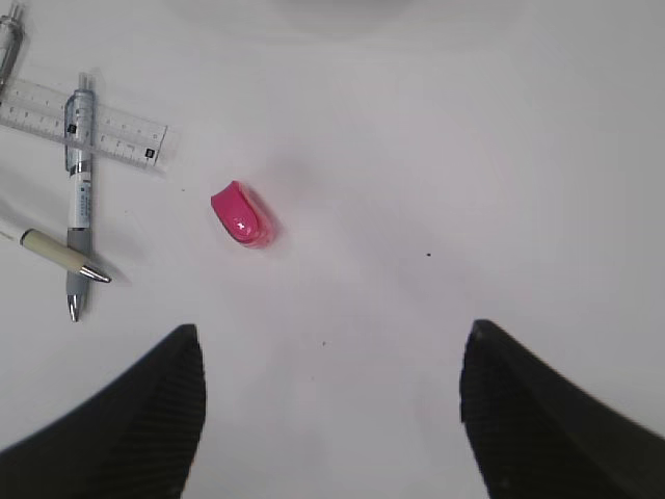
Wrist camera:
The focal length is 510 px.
> Under 40cm from the camera, the spot at (347, 168)?
yes
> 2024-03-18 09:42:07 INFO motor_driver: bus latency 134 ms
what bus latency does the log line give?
134 ms
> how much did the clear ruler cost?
i can't tell the ruler's price from a photo.
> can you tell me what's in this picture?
it shows a white surface with a few pens and a clear ruler on the left, a small shiny pinkish-red object near them, and two dark gripper fingers at the bottom.
> Is distance camera to the sharpener at (242, 215) smaller than 20cm?
no
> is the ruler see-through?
yes, it is
> Say the depth of the table at (467, 156). (in cm)
30.0cm
